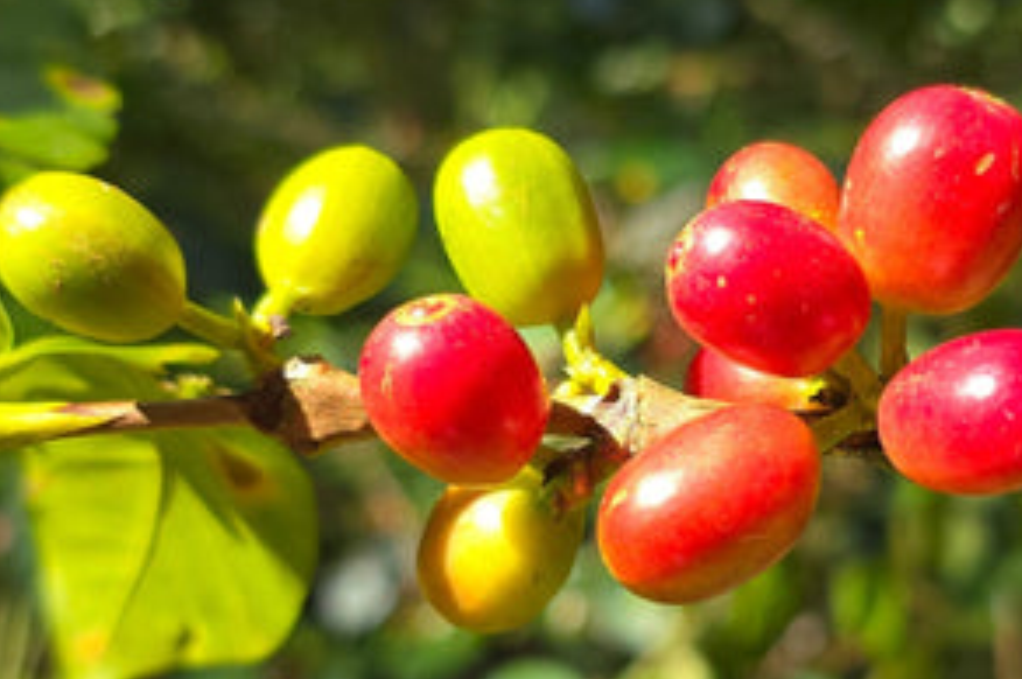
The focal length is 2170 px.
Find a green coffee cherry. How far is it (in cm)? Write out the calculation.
Position in the image: (519, 225)
Opposite edges: (474, 138), (568, 323)
Apparent size = √((568 − 474)² + (323 − 138)²) = 208 px
Actual size ≈ 1.4 cm
Distance from the camera = focal length × actual size / apparent size = 2170 × 1.4 / 208 = 14.6 cm
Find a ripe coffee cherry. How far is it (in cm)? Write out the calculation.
Position in the image: (943, 197)
Opposite edges: (904, 309), (978, 92)
Apparent size = √((978 − 904)² + (309 − 92)²) = 229 px
Actual size ≈ 1.5 cm
Distance from the camera = focal length × actual size / apparent size = 2170 × 1.5 / 229 = 14.2 cm
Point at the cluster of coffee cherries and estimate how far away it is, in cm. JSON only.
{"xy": [579, 421], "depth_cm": 15.2}
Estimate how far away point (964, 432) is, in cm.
13.3
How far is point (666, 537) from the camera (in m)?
0.135
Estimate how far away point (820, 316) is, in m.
0.140
